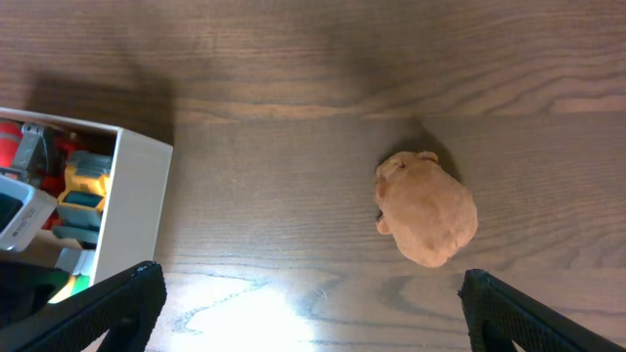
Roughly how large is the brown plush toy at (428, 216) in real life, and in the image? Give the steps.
True size: about 10.5 cm
Edges: (381, 165), (458, 248)
Apparent size = sqrt((458 - 381)^2 + (248 - 165)^2) = 113 px
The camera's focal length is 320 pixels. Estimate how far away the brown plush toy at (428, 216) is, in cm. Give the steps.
Distance = focal length * true size / apparent size = 320 * 10.5 / 113 = 29.7 cm
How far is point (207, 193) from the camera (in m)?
0.360
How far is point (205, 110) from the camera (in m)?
0.367
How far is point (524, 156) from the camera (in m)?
0.364
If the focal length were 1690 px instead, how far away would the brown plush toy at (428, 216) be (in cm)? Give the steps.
Distance = focal length * true size / apparent size = 1690 * 10.5 / 113 = 157.0 cm
